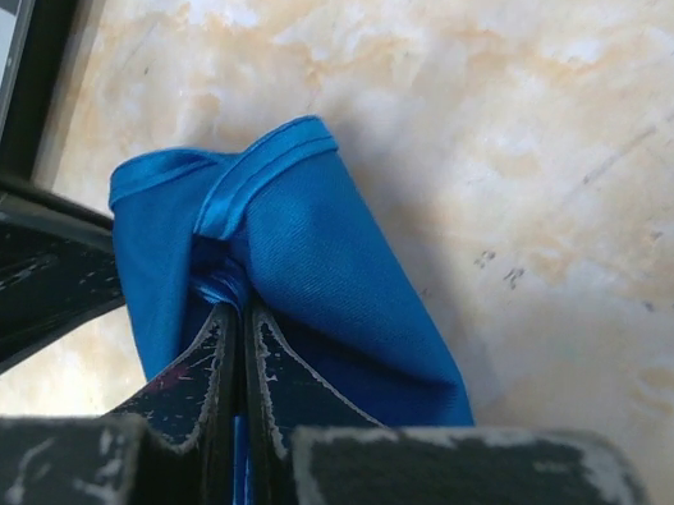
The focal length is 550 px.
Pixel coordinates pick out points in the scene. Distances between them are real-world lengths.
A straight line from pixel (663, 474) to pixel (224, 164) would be 10.7 centimetres long.
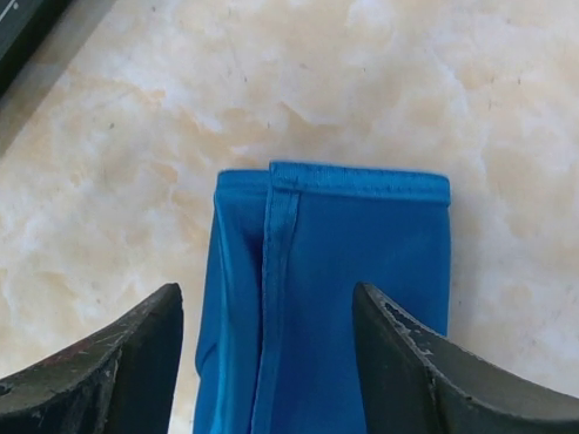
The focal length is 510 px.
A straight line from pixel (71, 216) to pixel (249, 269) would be 10.7 centimetres long.
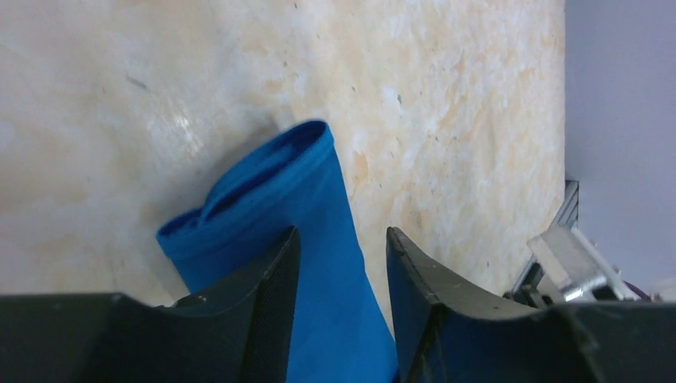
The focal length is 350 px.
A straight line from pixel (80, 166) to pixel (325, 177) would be 9.0 centimetres long.
